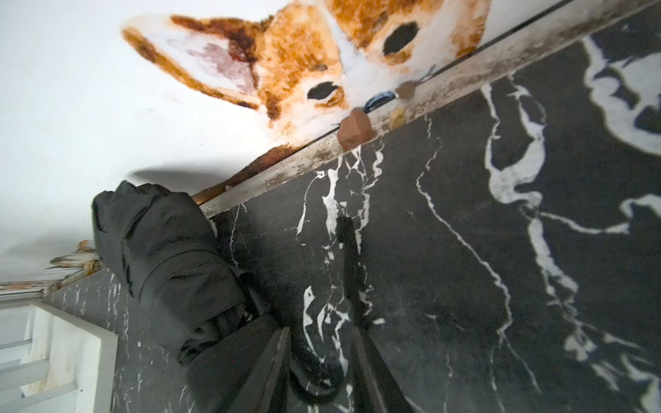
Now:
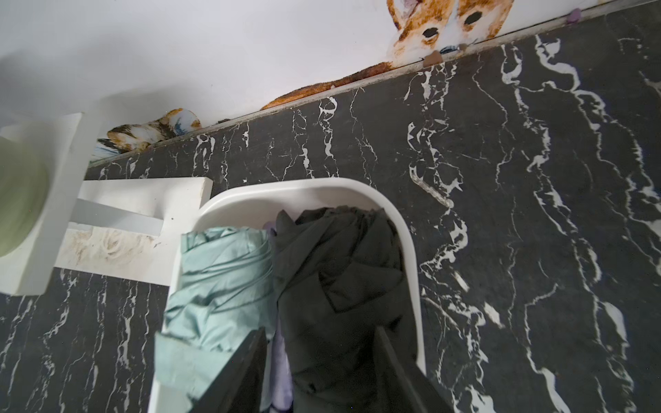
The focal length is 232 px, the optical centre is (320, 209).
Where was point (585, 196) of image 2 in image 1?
out of view
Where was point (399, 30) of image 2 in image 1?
[257, 109]
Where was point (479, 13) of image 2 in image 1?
[411, 26]
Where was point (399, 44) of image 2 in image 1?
[278, 123]
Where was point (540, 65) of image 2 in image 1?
[611, 134]
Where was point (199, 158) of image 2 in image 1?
[111, 298]
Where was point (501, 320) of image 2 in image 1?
out of view
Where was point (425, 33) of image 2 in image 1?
[311, 96]
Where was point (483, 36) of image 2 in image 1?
[447, 56]
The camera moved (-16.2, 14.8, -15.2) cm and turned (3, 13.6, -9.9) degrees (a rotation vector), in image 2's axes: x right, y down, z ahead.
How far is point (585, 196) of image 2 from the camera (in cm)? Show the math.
Match in image 1: out of view, so can't triangulate
Depth by eye ≈ 21.9 cm
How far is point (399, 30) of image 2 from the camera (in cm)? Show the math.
Match in image 1: (257, 109)
Lens distortion: small, but non-square pixels can throw off triangulation
Depth by eye ≈ 29.0 cm
